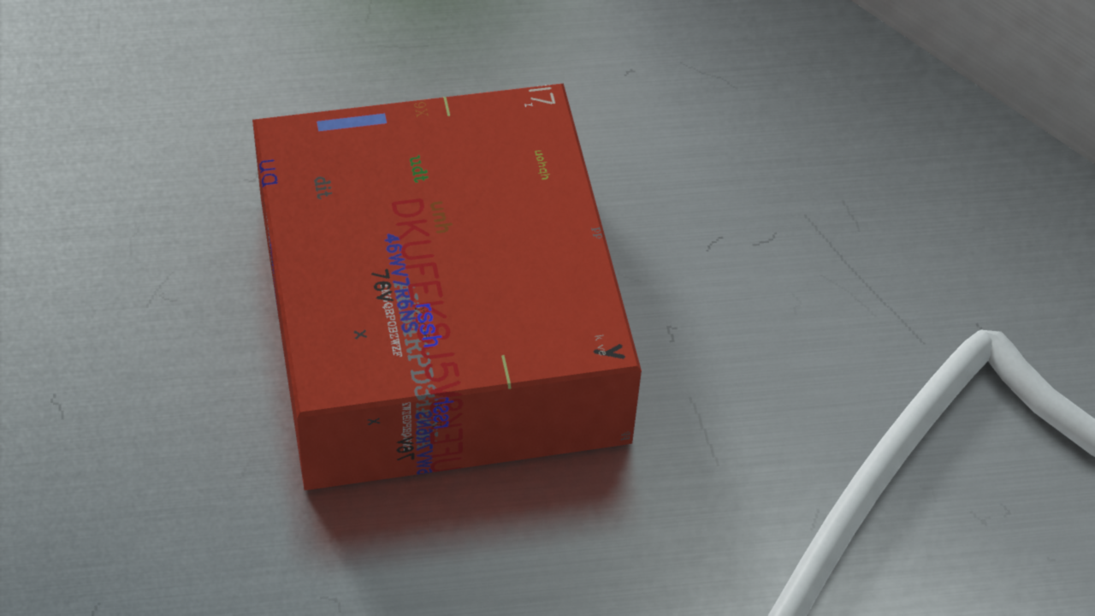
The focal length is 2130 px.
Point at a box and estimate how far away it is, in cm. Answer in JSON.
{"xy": [442, 286], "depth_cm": 44.8}
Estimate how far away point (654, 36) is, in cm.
53.6
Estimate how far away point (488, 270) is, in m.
0.451
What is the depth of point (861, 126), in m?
0.520
